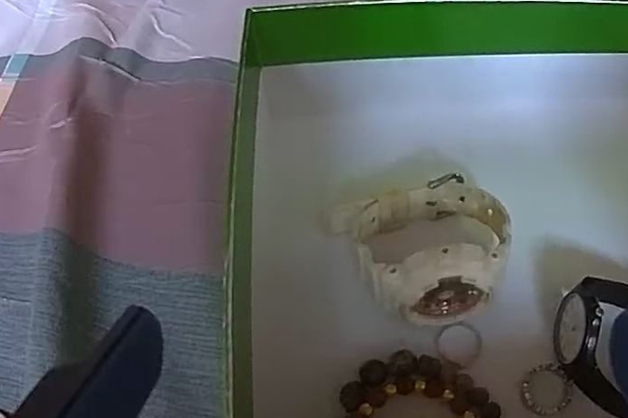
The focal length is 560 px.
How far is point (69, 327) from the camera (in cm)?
20.4
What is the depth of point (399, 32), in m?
0.244
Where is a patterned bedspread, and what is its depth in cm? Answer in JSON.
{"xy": [2, 167], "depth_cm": 26.0}
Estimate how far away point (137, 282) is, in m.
0.230
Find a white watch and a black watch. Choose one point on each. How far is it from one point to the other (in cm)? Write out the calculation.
White watch: at (436, 286), depth ≈ 19.9 cm
Black watch: at (577, 319), depth ≈ 20.5 cm
Gap across the image ≈ 6.0 cm
Depth gap = 20.5 − 19.9 = 0.6 cm
Straight-line distance = √(gap across the image² + depth gap²) = √(6.0² + 0.6²) = 6.0 cm
